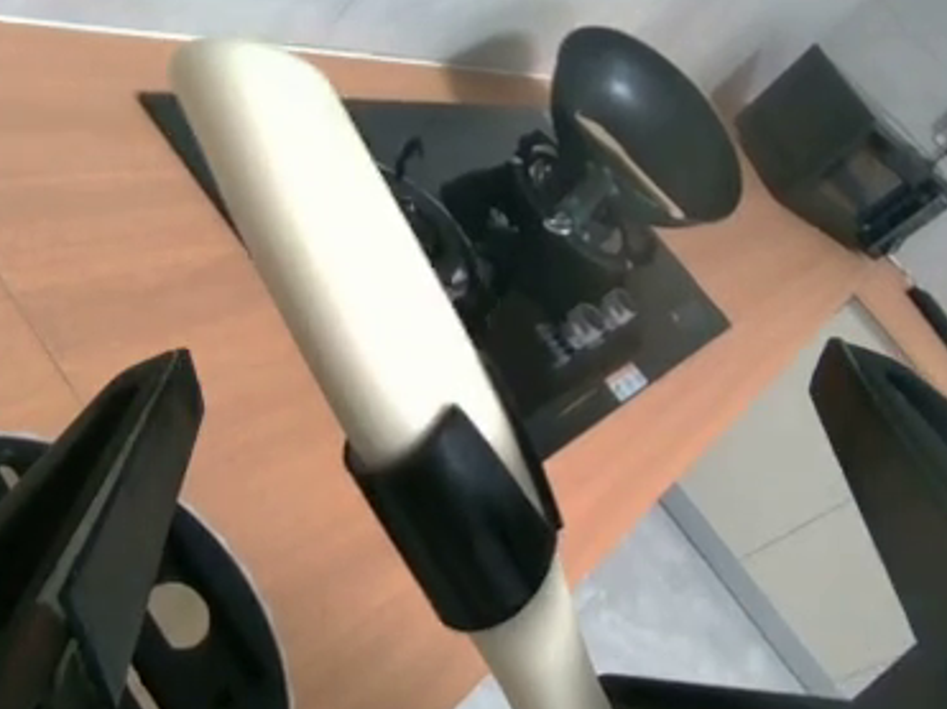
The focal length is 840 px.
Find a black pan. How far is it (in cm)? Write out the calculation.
Position in the image: (624, 90)
Endpoints: (556, 65), (732, 209)
Size in the image = √((732 − 556)² + (209 − 65)²) = 227 px
Actual size ≈ 26.5 cm
Distance = focal length × actual size ÷ size in the image = 840 × 26.5 ÷ 227 = 98.1 cm
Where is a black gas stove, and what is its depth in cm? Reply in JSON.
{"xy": [585, 309], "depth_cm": 86.4}
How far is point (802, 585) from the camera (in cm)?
197.7
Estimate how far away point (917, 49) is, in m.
1.783
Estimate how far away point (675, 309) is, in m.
1.023
